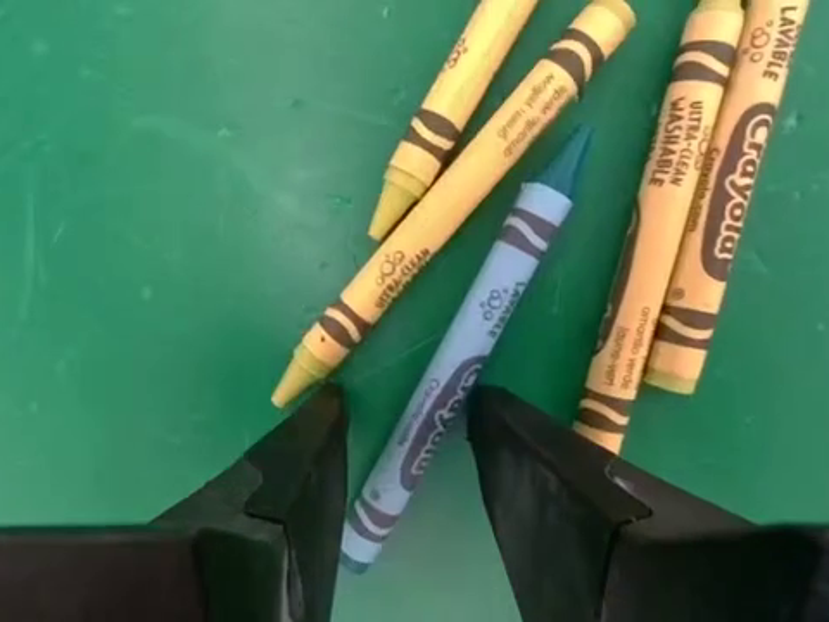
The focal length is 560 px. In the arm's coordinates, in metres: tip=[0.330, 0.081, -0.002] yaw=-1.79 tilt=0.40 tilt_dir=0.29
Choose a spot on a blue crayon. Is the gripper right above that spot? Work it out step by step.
Blue crayon: pixel (467, 374)
Spot straight below the gripper: (410, 414)
Offset right in the picture ≈ 0.010 m
Offset up in the picture ≈ 0.009 m
Picture right, in the arm's axes = (cos(yaw), sin(yaw)) = (cos(-1.79), sin(-1.79)) = (-0.217, -0.976)
Picture up, in the arm's axes = (-sin(yaw), cos(yaw)) = (0.976, -0.217)
Move = offset right × picture right + offset up × picture up = 0.010 × (-0.217, -0.976) + 0.009 × (0.976, -0.217) = (0.007, -0.012) m
Goal = tip + move = (0.330, 0.081) + (0.007, -0.012) = (0.337, 0.069) m
Length of the move = √(0.007² + (-0.012)²) = 0.014 m
Lined up (within 0.02 m)? 0.014 < 0.02, so yes
